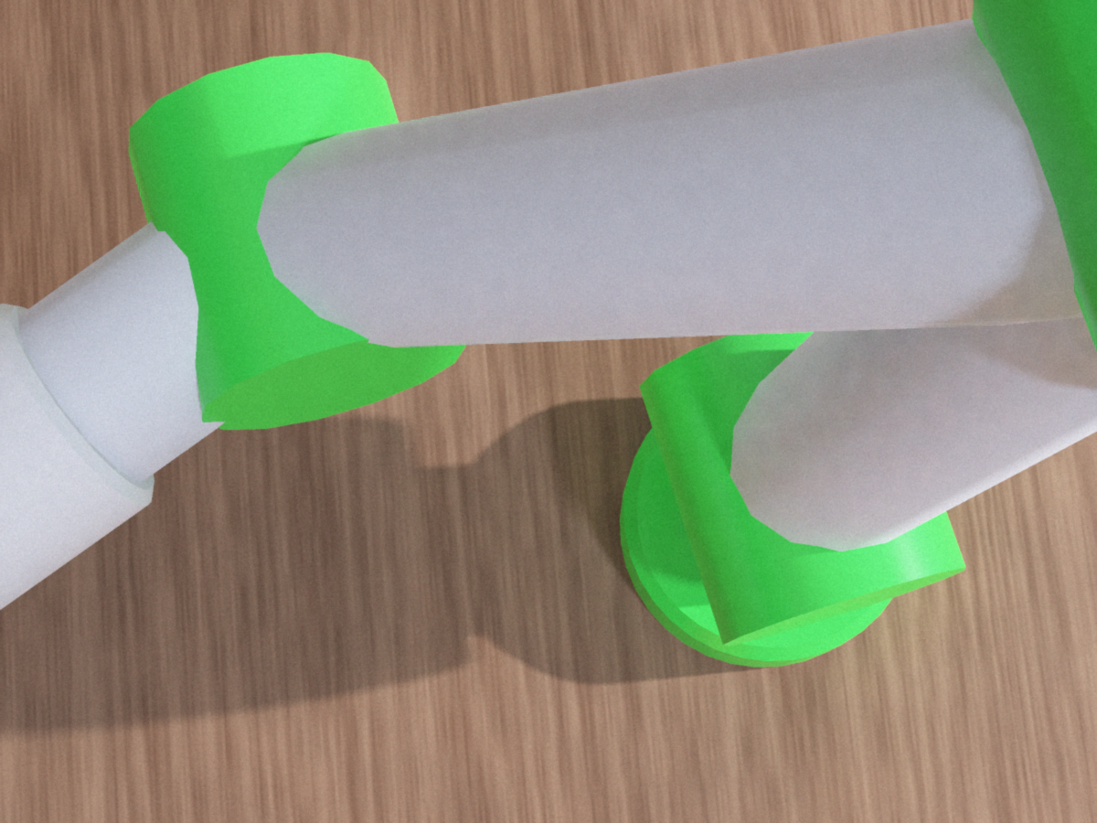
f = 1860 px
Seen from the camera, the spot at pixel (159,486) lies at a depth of 0.634 m.
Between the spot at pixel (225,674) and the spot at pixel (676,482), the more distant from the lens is the spot at pixel (225,674).
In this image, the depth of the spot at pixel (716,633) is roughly 0.590 m.
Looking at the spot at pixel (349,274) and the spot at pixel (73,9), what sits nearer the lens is the spot at pixel (349,274).
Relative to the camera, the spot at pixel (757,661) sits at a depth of 0.598 m.
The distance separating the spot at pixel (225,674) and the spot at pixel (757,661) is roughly 0.176 m.
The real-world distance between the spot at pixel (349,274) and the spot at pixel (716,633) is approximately 0.207 m.
